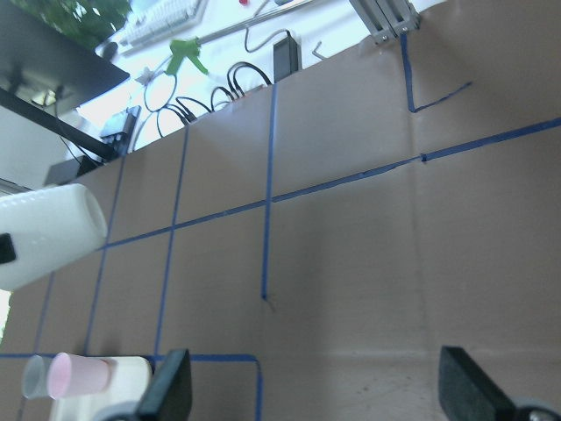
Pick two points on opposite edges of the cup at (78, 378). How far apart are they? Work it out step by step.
Real span ≈ 6.5 cm
Edges: (78, 356), (78, 395)
Span in the image = 395 - 356 = 39 px
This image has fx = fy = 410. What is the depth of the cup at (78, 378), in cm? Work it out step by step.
Distance = focal length × real span / span in the image = 410 × 6.5 / 39 = 68.3 cm
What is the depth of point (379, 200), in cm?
53.9
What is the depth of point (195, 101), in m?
0.95
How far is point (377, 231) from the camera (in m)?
0.53
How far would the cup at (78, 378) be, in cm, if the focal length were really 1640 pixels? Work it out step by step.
Distance = focal length × real span / span in the image = 1640 × 6.5 / 39 = 273.3 cm
